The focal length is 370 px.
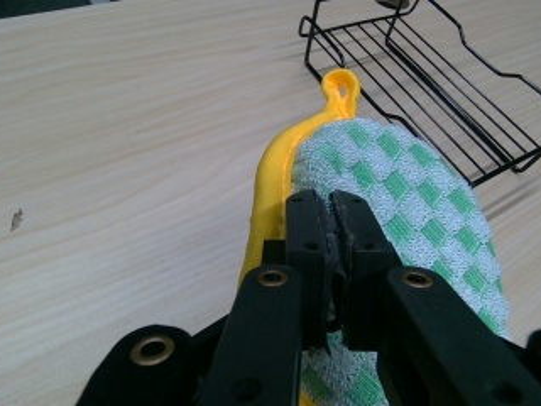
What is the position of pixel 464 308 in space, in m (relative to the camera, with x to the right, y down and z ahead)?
(0.034, 0.018, 0.062)

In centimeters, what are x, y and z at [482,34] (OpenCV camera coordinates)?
(25.7, -20.4, 42.7)

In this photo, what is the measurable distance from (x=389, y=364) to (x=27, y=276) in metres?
0.23

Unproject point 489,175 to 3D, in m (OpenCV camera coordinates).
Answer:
(0.154, -0.020, 0.247)

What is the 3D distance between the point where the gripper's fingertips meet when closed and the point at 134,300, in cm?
16.1

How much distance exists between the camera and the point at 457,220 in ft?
0.46

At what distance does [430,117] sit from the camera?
0.34 m

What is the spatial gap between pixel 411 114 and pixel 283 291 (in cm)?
31.7

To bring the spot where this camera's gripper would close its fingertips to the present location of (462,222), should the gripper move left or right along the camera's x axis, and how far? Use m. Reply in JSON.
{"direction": "right", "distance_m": 0.060}

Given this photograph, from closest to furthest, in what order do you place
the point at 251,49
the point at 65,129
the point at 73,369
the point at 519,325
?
the point at 73,369, the point at 519,325, the point at 65,129, the point at 251,49

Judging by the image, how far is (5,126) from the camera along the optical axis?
0.29 m

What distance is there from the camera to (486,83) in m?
0.38

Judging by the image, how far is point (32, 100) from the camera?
30.4cm

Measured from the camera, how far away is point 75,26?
35.7cm

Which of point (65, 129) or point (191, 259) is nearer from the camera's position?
point (191, 259)

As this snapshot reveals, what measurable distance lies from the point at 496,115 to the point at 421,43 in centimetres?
12.0

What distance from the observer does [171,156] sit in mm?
288

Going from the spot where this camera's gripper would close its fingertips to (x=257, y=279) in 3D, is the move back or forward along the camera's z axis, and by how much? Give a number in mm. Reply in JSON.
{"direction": "back", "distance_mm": 40}

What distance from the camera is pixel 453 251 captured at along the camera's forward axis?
5.15 inches

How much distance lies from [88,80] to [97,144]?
7.4 centimetres

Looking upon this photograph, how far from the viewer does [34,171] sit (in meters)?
0.27

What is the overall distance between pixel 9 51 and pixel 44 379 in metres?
0.28

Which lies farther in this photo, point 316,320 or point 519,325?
point 519,325

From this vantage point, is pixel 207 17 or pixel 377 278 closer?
pixel 377 278

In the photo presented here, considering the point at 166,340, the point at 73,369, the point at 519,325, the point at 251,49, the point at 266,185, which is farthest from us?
the point at 251,49

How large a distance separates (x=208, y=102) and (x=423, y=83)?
0.22 meters

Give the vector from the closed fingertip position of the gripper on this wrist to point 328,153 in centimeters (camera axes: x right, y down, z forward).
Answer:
(0.6, -2.6, 2.5)
